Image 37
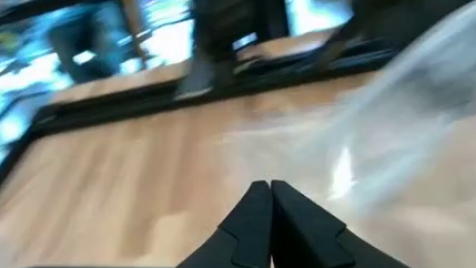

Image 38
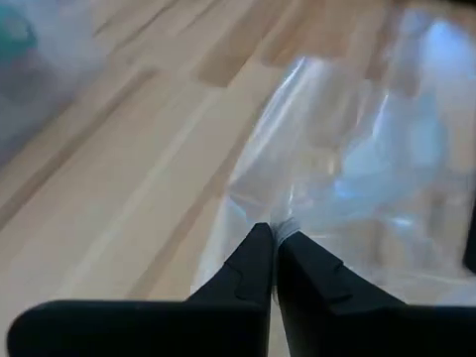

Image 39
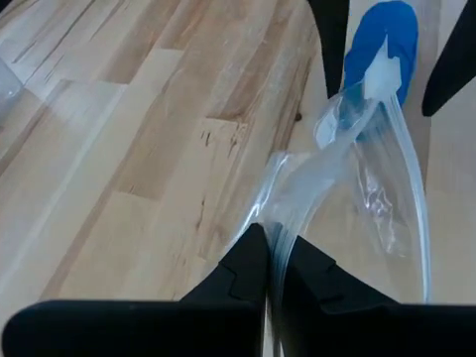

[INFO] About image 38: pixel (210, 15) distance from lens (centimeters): 38
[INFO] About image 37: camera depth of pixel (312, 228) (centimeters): 7
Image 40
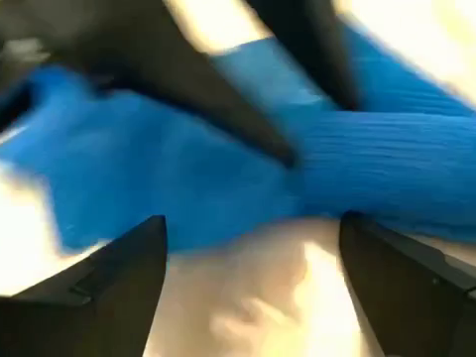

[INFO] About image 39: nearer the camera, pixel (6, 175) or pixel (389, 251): pixel (389, 251)
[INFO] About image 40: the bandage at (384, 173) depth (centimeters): 10
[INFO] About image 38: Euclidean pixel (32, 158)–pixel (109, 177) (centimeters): 7
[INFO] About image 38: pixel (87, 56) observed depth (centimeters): 31
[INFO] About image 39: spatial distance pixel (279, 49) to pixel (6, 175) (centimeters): 28
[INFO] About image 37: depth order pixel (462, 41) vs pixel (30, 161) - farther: pixel (30, 161)
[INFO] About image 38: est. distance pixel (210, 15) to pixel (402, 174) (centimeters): 28
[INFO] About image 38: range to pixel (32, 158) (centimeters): 26
